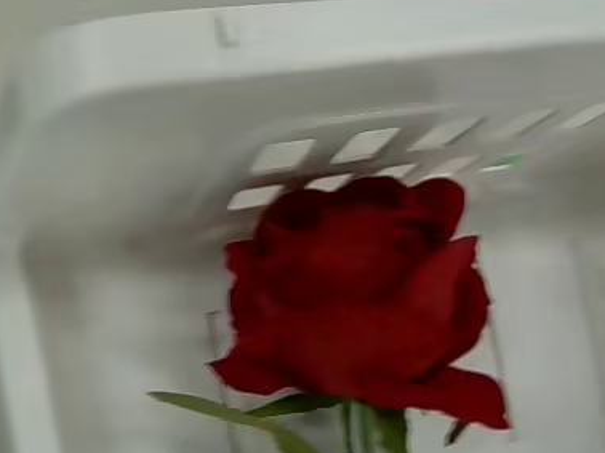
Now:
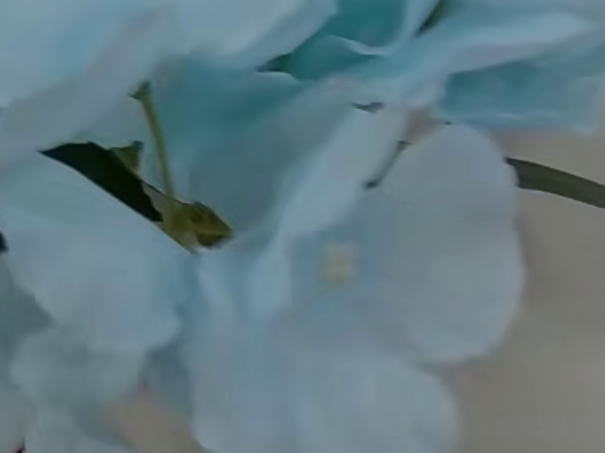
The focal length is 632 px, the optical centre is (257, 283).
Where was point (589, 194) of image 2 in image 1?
out of view
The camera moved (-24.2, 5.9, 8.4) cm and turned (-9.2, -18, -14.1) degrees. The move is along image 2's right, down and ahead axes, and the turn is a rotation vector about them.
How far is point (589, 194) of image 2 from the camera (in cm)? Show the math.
Same point in image 1: out of view, so can't triangulate
Depth by eye: about 16.9 cm
